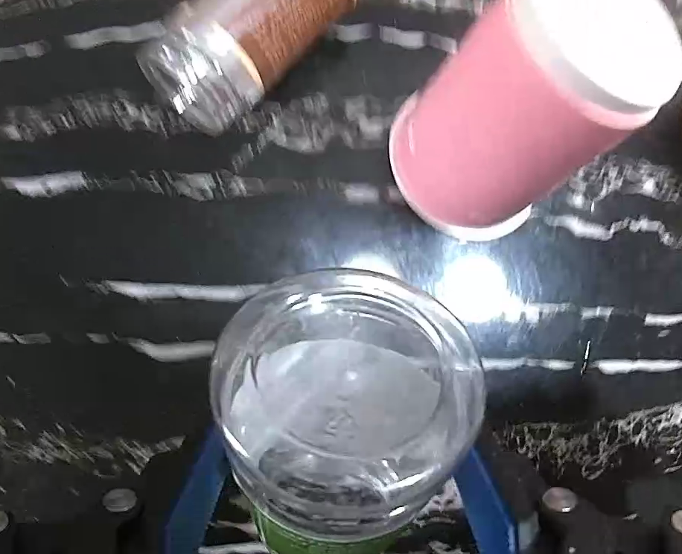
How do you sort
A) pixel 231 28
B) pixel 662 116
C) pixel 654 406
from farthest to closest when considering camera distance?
1. pixel 662 116
2. pixel 654 406
3. pixel 231 28

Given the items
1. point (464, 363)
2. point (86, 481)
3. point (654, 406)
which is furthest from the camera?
point (654, 406)

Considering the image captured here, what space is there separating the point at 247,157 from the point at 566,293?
0.190 m

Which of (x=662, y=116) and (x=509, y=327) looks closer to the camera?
(x=509, y=327)

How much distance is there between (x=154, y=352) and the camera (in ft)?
0.702

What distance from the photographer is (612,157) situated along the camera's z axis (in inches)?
9.87

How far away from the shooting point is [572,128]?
123 millimetres

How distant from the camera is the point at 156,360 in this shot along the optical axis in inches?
8.41

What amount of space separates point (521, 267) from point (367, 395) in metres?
0.174

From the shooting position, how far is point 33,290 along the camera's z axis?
21.0cm

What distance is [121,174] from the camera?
0.727ft

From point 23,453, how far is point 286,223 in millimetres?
200

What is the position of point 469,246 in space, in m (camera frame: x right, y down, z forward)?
(0.068, -0.016, 0.234)

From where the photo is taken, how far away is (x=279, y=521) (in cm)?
9.3

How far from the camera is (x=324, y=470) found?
88 millimetres

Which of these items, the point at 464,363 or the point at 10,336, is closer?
the point at 464,363

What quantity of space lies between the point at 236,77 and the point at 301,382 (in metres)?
0.151

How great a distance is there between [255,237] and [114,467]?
144 mm

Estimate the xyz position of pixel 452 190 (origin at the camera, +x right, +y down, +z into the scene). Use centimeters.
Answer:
(5.0, -3.8, 19.8)

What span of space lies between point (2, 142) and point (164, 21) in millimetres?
125

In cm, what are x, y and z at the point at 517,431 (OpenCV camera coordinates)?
(9.6, 8.4, 22.7)

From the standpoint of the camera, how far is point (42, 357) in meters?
0.207

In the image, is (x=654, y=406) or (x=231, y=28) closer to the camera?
(x=231, y=28)
